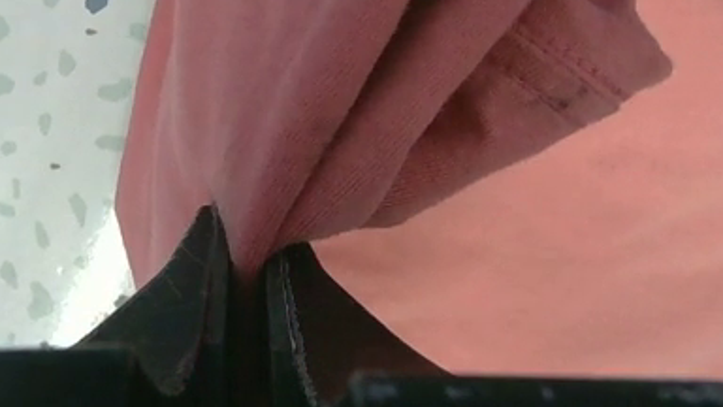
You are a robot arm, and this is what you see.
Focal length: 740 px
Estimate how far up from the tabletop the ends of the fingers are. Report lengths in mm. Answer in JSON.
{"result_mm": 221}
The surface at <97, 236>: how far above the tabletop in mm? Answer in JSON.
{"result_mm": 0}
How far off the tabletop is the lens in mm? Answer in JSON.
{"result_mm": 362}
